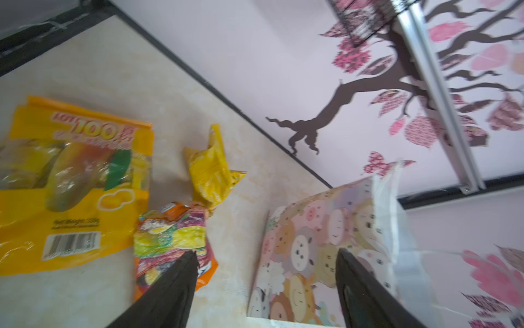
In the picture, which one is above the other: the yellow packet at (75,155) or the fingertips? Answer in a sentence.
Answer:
In the picture, the yellow packet at (75,155) is above the fingertips.
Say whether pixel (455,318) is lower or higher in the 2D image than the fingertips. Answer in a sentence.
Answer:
In the 2D image, pixel (455,318) appears lower than the fingertips.
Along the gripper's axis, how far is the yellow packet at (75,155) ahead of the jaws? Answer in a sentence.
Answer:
Along where the gripper points, the separation between its tips and the yellow packet at (75,155) is 132 mm.
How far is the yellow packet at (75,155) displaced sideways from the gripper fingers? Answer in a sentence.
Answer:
Compared with the fingertips, the yellow packet at (75,155) sits off to the side by 219 mm left.
